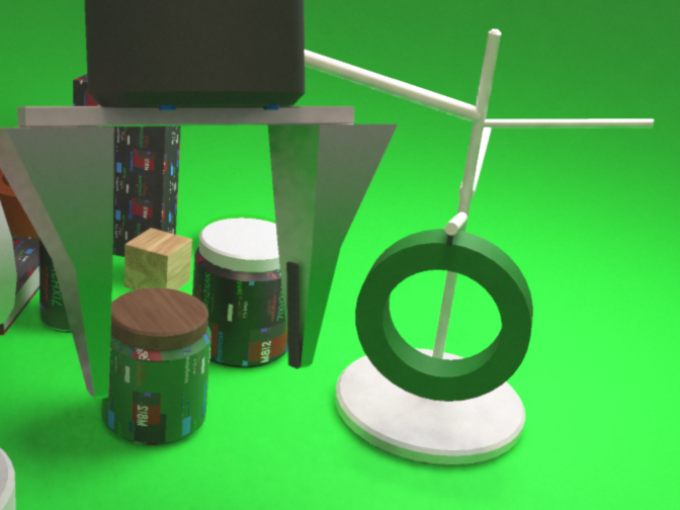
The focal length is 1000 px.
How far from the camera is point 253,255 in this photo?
0.814 meters

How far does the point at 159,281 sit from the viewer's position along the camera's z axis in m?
0.948

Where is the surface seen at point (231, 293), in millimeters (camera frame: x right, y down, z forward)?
(-90, 32, 820)

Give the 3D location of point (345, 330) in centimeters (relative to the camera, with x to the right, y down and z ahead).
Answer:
(0.5, 7.1, 93.8)

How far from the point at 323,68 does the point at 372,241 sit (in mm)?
425

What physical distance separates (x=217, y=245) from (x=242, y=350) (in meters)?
0.093

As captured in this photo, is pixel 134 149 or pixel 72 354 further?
pixel 134 149

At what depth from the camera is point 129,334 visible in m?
0.704

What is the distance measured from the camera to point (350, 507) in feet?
2.311

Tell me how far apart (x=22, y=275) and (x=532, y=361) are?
47.5cm

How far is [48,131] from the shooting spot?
273 mm

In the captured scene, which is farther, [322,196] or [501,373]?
[501,373]

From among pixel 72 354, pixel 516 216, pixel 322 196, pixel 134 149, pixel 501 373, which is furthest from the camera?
pixel 516 216

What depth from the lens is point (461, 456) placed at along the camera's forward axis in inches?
29.85

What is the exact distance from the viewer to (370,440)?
2.531 feet

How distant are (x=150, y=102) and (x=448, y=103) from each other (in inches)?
18.14

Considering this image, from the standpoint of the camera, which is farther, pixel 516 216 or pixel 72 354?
pixel 516 216

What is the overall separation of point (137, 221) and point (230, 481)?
0.371 metres

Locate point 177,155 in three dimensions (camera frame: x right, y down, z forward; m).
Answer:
(-0.163, -0.100, 1.000)

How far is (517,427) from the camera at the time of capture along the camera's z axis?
2.612 feet

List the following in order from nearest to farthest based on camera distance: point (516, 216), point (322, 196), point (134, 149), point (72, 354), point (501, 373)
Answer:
point (322, 196), point (501, 373), point (72, 354), point (134, 149), point (516, 216)

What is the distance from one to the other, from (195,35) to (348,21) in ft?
6.583

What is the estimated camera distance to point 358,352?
2.961 ft
